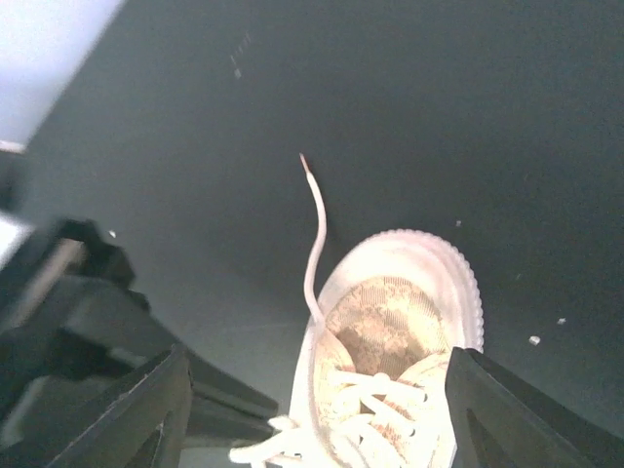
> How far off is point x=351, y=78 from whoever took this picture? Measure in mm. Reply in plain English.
The depth is 310 mm.
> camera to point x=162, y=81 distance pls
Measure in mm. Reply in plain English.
Depth: 413 mm.
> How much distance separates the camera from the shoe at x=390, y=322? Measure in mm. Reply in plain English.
Roughly 200 mm from the viewpoint.
